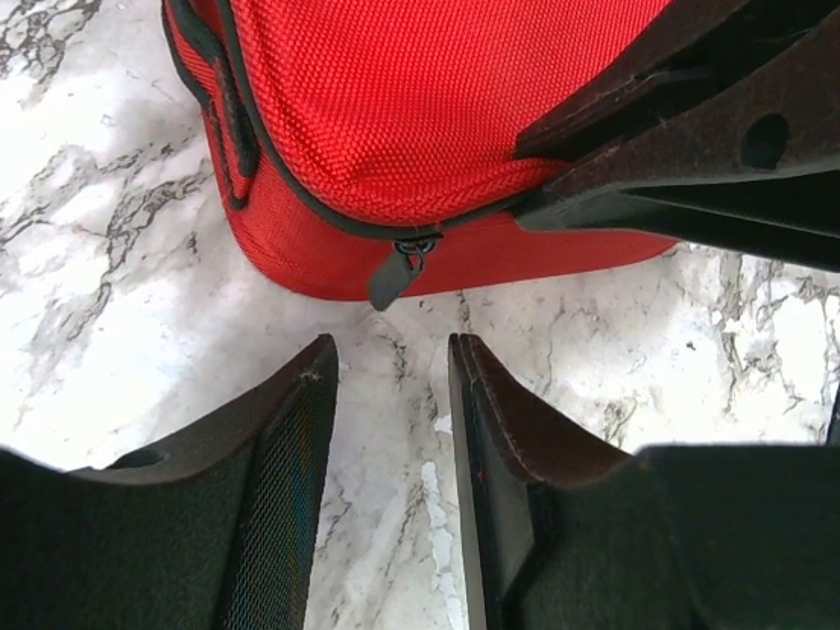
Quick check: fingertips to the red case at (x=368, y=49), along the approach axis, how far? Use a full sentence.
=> Along the gripper's pointing direction, the red case at (x=368, y=49) lies ahead of the fingertips by 52 millimeters.
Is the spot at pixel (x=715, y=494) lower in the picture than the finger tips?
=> Yes.
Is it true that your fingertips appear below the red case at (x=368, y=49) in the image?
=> Yes.
